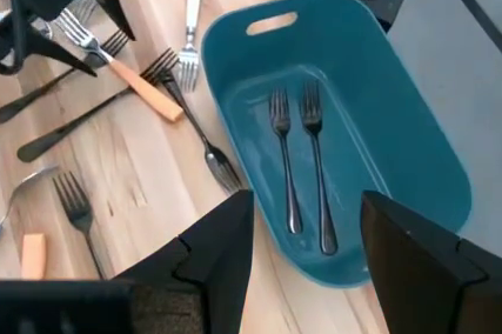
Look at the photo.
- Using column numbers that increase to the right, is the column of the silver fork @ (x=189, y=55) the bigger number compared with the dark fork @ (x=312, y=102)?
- No.
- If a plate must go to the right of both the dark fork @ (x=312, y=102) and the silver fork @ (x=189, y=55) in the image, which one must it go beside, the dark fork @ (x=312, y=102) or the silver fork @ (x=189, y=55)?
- The dark fork.
